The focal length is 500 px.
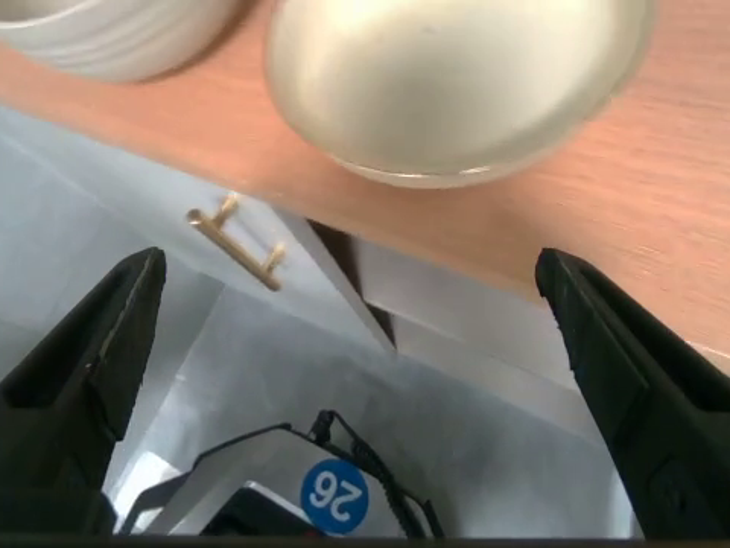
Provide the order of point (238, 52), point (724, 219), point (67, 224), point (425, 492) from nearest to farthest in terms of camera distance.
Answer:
1. point (724, 219)
2. point (238, 52)
3. point (67, 224)
4. point (425, 492)

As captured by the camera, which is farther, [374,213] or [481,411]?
[481,411]

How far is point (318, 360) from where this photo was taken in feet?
3.150

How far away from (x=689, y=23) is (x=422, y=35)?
0.340ft

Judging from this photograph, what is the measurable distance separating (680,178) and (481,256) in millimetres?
74

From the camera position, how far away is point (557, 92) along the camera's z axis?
0.666ft

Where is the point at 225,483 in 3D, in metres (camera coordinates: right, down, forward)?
(-0.235, 0.354, 0.816)

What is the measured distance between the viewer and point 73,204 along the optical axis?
1.989ft

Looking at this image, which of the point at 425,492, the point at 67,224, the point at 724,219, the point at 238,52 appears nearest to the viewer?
the point at 724,219

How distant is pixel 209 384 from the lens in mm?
986

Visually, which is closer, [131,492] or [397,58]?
[397,58]

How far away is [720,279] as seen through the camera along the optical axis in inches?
6.85

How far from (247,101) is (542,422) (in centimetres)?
77.2

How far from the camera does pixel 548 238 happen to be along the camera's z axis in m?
0.192

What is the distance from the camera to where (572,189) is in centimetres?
19.6

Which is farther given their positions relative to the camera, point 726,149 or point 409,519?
point 409,519

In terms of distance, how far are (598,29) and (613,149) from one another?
1.75 inches

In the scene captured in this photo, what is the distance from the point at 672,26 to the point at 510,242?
11.1cm

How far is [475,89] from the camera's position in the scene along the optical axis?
213 mm

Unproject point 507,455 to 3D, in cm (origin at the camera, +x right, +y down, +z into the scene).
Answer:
(23.4, 30.2, 84.7)

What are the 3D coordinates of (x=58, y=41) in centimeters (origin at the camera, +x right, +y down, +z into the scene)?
(-12.6, -9.5, 19.1)

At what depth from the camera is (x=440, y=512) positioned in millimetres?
852

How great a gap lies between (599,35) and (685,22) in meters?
0.045
